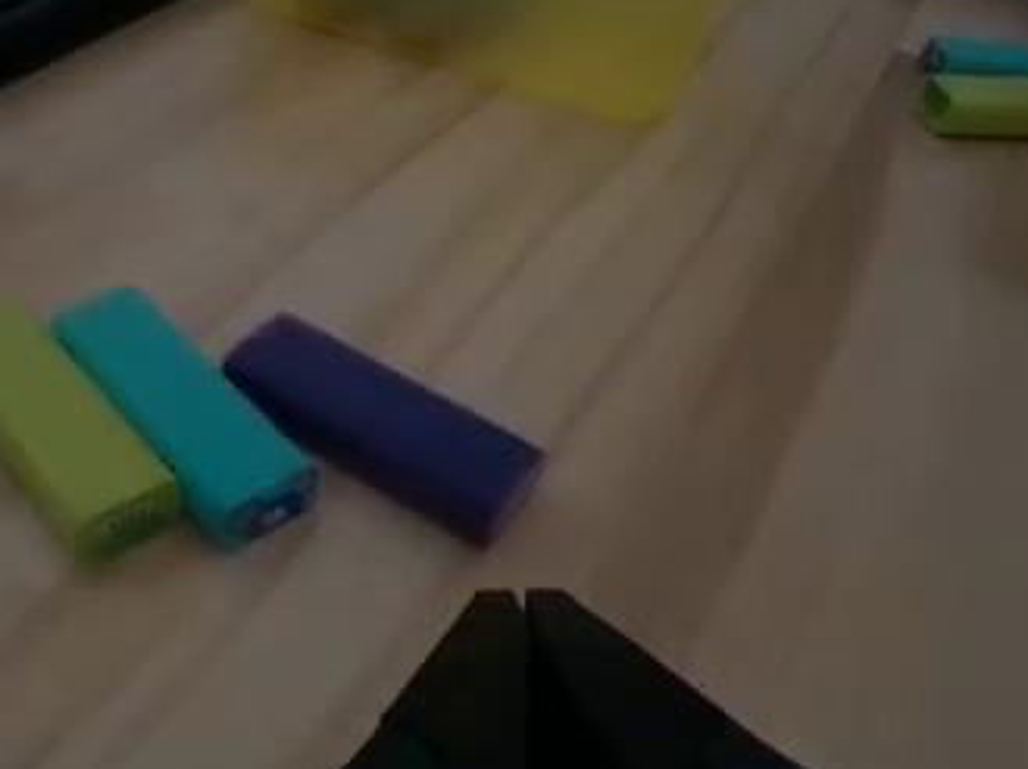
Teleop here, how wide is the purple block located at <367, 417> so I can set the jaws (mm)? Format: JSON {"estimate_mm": 25}
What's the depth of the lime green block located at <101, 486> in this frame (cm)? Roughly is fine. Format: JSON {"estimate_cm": 21}
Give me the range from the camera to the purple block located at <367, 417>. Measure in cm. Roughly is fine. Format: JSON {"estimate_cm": 23}
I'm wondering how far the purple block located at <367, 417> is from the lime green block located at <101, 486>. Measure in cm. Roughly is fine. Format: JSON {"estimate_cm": 6}
